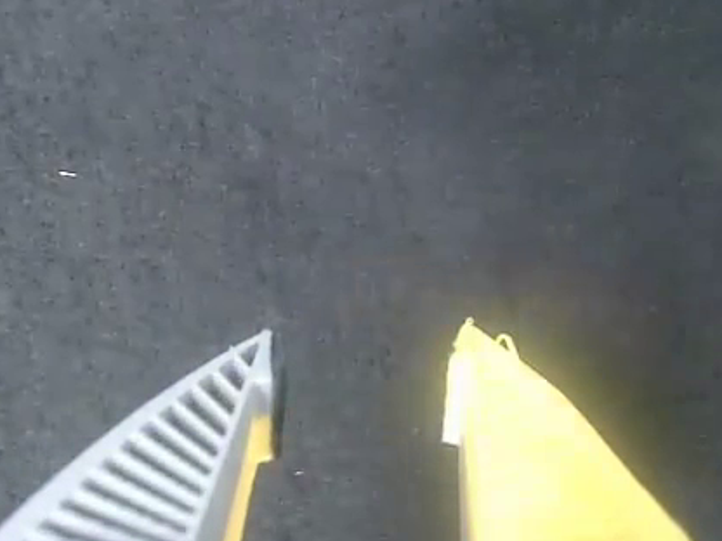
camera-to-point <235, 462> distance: 101mm
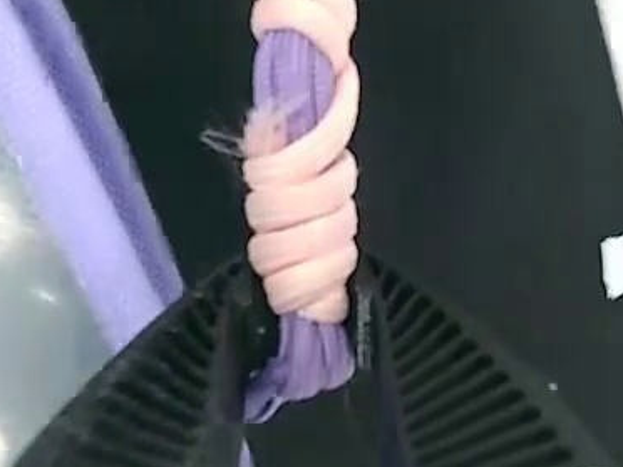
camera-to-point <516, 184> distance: 265mm
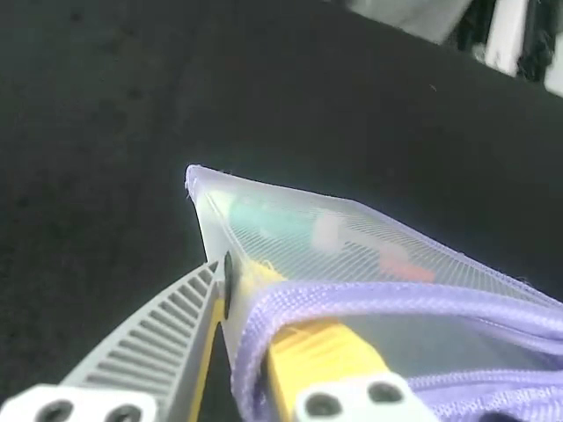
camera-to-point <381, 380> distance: 76mm
